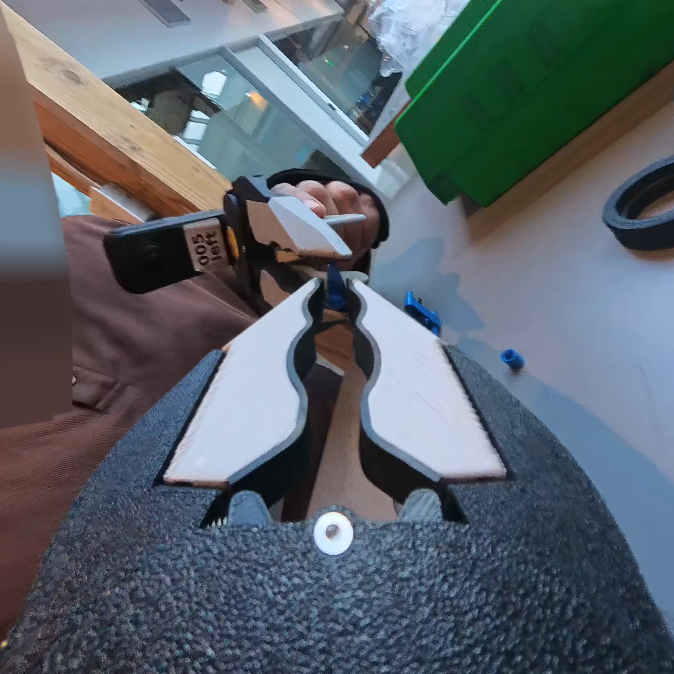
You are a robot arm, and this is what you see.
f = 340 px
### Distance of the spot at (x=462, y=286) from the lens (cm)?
24.1 cm from the camera.

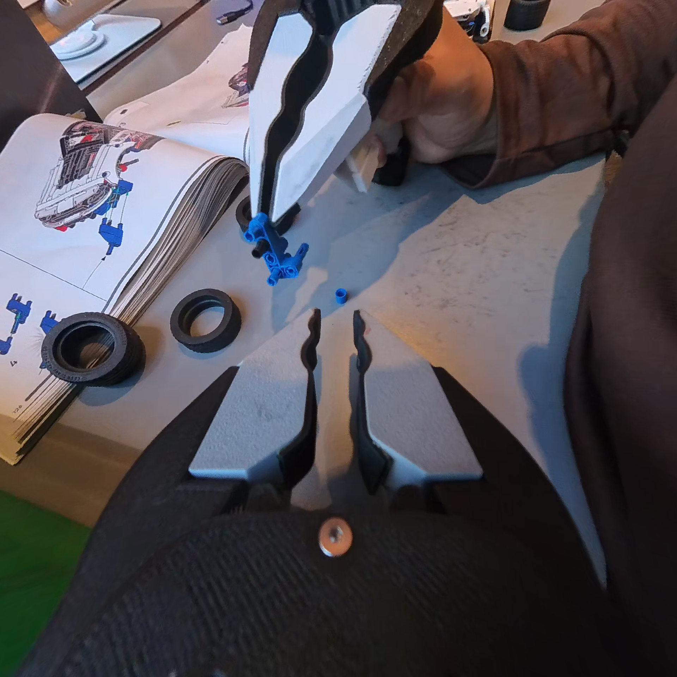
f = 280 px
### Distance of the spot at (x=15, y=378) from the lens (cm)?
17.8 cm from the camera.

